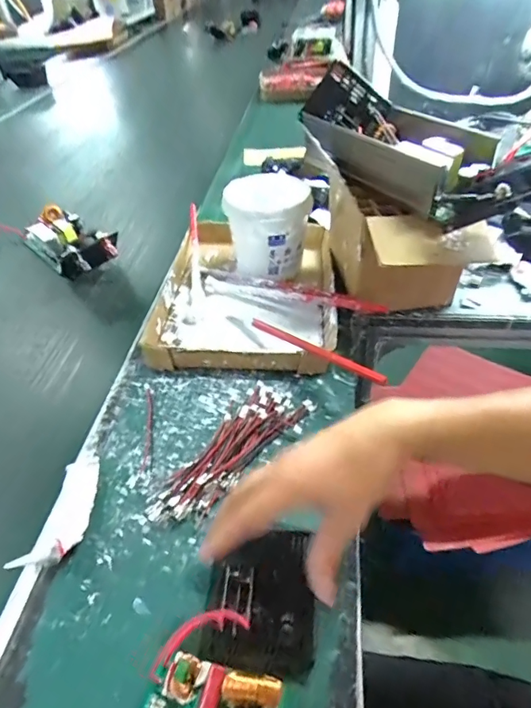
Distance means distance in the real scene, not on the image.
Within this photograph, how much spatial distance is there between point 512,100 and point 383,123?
50.1cm

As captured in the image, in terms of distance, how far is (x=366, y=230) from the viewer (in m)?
0.516

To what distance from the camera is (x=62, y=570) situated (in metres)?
0.383

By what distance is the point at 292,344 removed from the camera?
20.13 inches

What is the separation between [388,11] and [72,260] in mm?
888

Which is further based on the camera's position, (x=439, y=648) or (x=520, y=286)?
(x=439, y=648)

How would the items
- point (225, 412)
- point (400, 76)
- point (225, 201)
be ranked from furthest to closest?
point (400, 76)
point (225, 201)
point (225, 412)

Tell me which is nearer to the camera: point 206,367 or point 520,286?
point 206,367

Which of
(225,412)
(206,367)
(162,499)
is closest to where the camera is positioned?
(162,499)

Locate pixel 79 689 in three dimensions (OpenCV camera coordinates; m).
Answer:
(-0.135, 0.244, 0.324)

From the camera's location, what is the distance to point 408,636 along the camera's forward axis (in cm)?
97.1

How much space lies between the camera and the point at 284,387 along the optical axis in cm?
51.8

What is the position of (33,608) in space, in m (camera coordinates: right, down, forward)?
(-0.190, 0.208, 0.364)

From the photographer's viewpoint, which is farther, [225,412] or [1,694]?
[225,412]

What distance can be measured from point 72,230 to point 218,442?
0.526m

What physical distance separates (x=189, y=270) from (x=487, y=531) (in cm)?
71.5

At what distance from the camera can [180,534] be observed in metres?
0.399

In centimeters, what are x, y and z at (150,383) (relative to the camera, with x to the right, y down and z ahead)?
(-13.8, 3.5, 53.5)

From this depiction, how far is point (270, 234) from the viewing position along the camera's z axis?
614mm

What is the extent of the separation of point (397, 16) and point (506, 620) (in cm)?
130.8

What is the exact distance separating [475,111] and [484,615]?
1044mm

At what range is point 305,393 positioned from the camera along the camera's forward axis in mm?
514

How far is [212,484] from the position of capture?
16.26 inches
